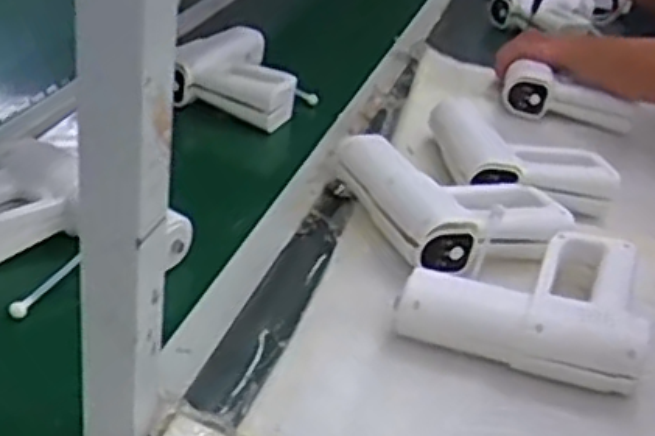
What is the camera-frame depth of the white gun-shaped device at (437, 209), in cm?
94.2
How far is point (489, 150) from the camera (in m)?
1.046
